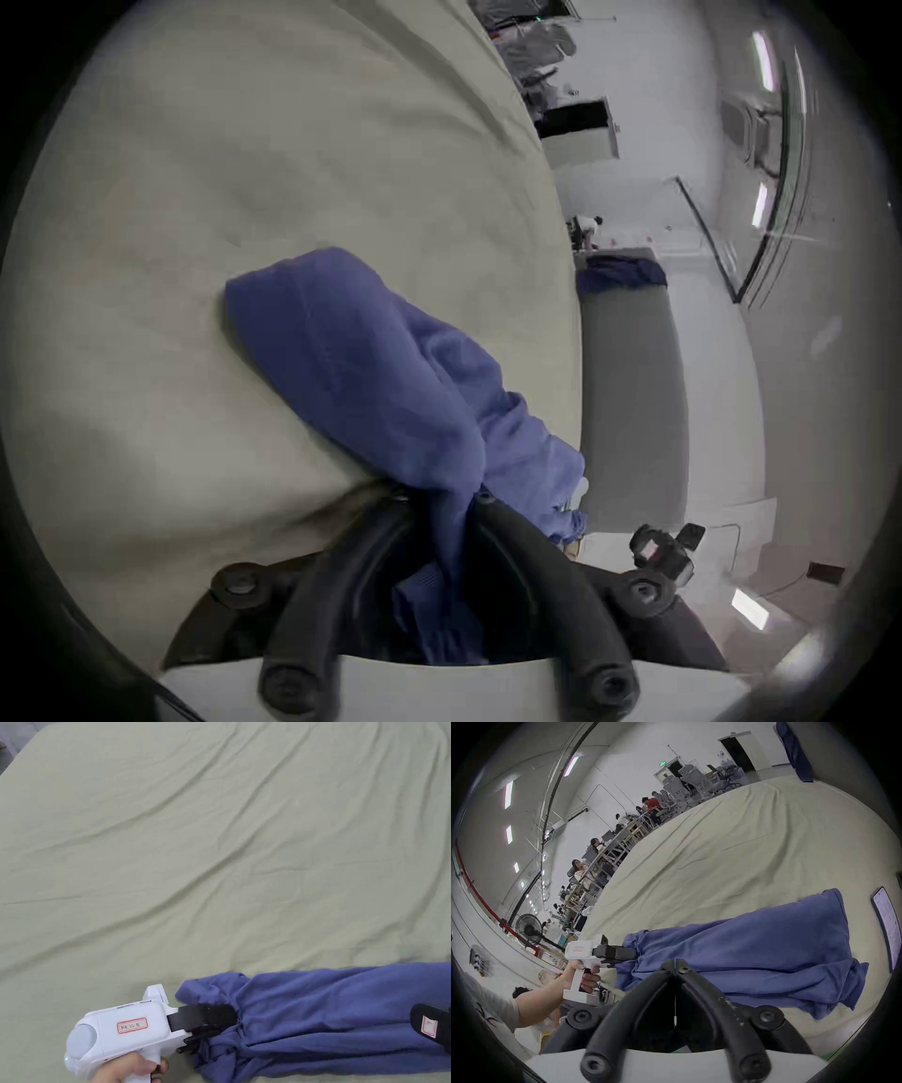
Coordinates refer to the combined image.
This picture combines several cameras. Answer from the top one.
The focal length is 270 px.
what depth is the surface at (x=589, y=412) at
about 104.5 cm
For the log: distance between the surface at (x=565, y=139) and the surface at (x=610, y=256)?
about 637.8 cm
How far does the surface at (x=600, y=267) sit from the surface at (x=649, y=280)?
about 26.7 cm
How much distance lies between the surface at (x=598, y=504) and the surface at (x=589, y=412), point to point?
about 39.5 cm
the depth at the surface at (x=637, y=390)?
about 97.1 cm
